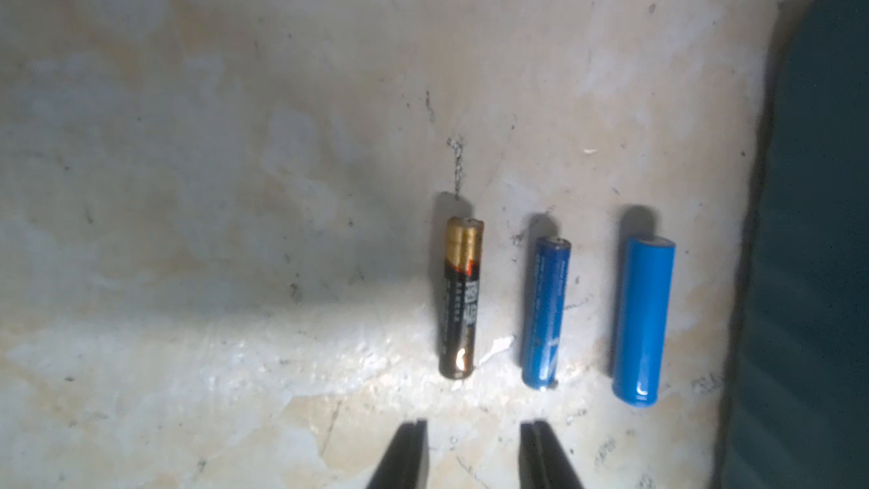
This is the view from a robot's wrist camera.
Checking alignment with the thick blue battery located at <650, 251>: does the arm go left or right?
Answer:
right
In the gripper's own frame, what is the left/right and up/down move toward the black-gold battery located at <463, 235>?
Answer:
0.3 inches to the left and 1.0 inches up
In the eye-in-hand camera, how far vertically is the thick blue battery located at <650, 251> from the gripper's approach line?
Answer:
0.7 inches up
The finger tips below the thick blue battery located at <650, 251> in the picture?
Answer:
yes
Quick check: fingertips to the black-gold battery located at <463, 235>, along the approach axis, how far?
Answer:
1.5 inches
